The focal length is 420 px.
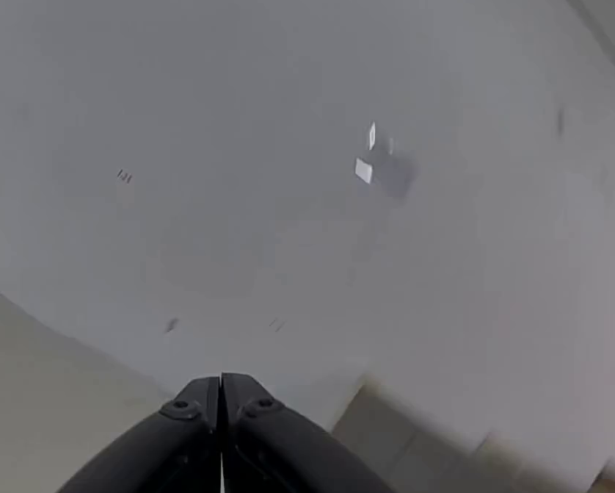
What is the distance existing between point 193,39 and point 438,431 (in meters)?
1.241

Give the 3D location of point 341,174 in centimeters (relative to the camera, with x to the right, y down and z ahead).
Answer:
(10.9, -22.1, 129.3)

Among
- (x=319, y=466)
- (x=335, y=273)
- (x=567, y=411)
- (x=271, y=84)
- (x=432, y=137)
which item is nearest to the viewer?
(x=319, y=466)

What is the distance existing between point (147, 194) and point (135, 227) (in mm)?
98

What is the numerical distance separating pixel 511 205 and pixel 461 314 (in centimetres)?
46.7

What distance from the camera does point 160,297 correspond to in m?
1.118

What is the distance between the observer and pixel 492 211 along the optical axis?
1.522 meters

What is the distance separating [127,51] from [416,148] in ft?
3.229

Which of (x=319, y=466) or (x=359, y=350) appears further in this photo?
(x=359, y=350)

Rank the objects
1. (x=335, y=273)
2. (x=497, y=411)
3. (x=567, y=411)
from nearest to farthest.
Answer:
(x=335, y=273), (x=497, y=411), (x=567, y=411)

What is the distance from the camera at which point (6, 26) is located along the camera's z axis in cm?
88.5

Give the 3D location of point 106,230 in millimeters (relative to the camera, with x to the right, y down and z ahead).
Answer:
(-548, -36, 1051)

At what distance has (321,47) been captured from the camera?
124.4cm

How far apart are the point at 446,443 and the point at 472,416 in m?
0.833

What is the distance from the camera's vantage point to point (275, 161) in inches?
47.80

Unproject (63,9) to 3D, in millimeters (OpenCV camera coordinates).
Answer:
(-701, -697, 944)

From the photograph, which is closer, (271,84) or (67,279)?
(67,279)

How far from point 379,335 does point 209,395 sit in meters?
1.338

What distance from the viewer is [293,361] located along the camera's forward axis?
1.278 metres

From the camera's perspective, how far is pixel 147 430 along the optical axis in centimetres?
7.8

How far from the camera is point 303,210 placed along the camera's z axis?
1.255m

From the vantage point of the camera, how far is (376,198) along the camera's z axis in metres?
1.342

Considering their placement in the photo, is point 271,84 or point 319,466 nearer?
point 319,466
